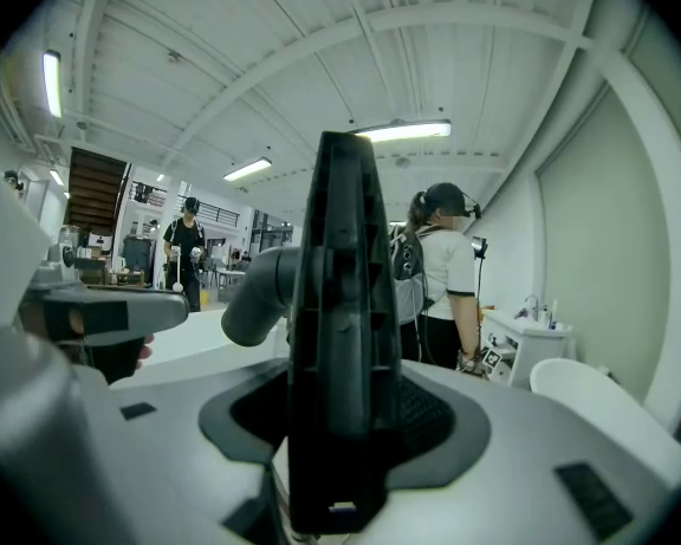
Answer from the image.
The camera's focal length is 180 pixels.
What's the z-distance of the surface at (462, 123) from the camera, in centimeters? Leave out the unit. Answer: 143.0
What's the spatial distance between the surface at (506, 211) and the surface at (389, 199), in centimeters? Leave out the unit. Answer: 246.6
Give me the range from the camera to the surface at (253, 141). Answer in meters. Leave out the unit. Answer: 2.189
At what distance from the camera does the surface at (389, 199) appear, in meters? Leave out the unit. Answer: 3.927
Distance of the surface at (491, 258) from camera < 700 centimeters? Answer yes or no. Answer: Yes
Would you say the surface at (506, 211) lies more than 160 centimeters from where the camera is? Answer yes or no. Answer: Yes
